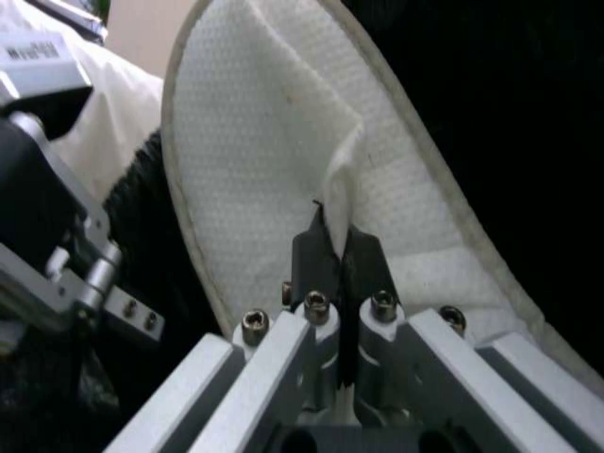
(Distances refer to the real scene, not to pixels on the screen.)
As the crow flies, the spot at pixel [131, 126] to the spot at pixel [85, 158] is 7.7 cm.
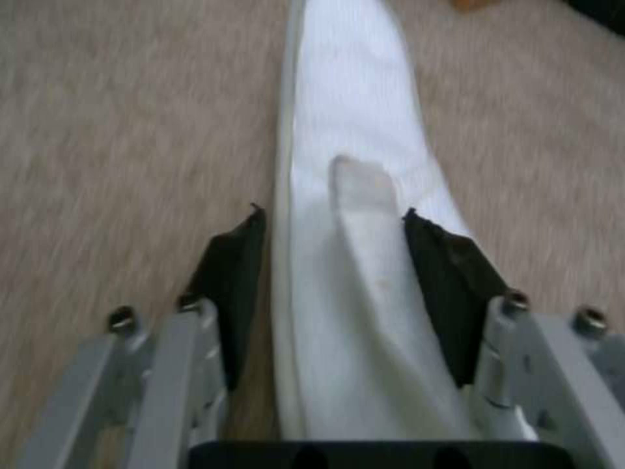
As the crow flies, the spot at pixel [452, 340] to the spot at pixel [199, 135] is 13.2 cm.
